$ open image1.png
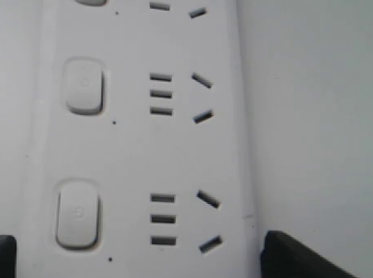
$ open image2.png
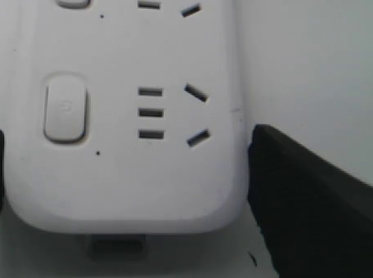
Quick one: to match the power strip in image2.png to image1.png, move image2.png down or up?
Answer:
down
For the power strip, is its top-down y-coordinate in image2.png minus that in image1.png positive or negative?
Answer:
negative
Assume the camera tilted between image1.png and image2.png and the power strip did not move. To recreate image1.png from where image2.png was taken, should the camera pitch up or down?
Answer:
up
